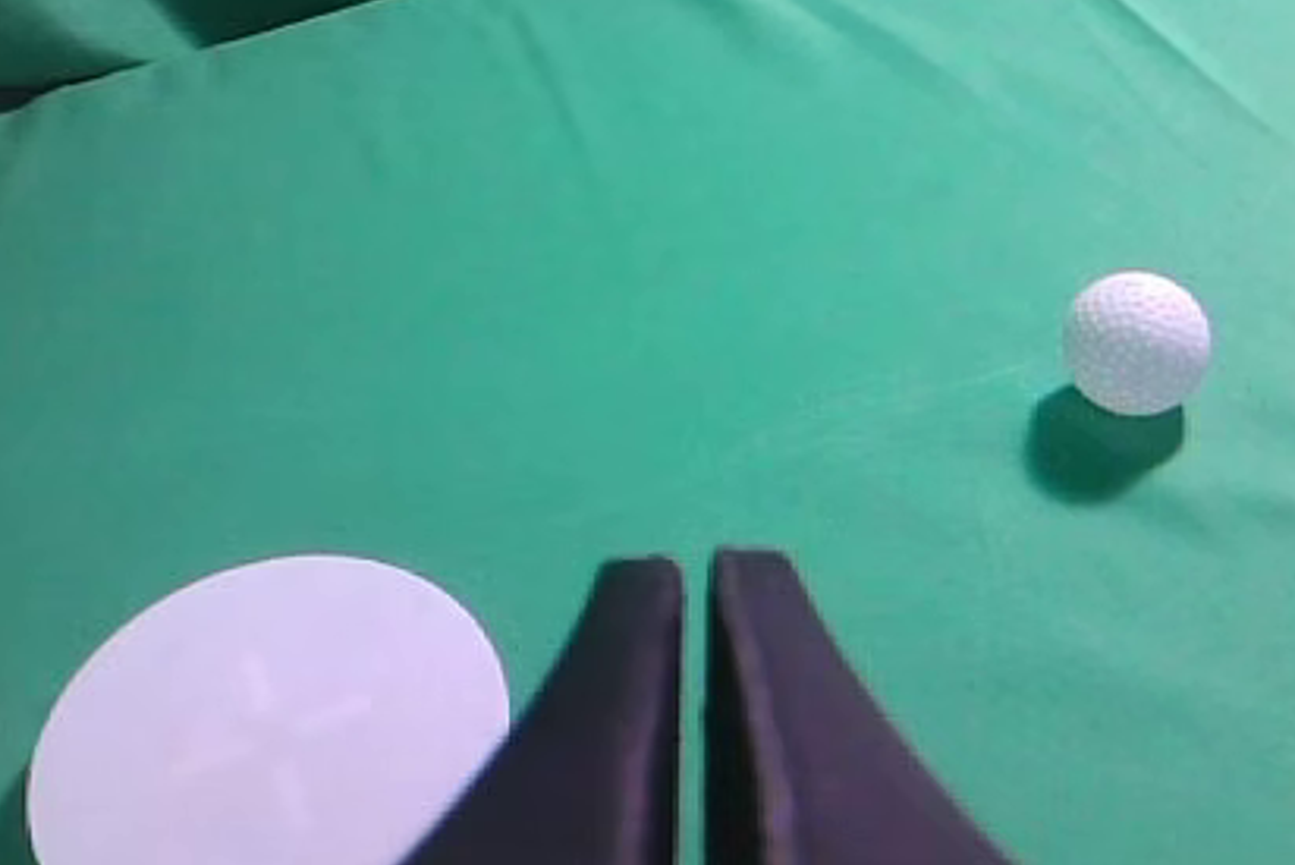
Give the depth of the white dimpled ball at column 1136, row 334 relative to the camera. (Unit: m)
It's roughly 0.426 meters from the lens.
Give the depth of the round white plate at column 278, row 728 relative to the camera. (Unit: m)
It's roughly 0.393 meters from the lens.
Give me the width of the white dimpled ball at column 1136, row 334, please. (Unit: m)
About 0.038 meters.
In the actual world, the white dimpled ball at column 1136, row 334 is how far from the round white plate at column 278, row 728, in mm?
The distance is about 250 millimeters.
